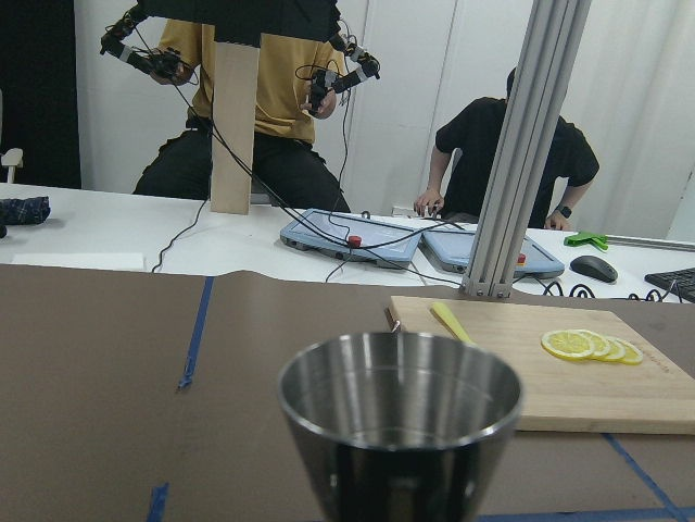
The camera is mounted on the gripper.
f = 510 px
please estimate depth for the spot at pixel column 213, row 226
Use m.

1.169 m

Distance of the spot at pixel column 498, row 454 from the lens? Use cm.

15.3 cm

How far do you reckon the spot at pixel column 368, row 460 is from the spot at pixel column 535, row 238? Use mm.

1386 mm

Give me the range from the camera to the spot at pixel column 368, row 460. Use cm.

14.4 cm

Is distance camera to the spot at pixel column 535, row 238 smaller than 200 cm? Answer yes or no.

yes

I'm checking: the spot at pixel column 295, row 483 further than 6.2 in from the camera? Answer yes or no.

yes

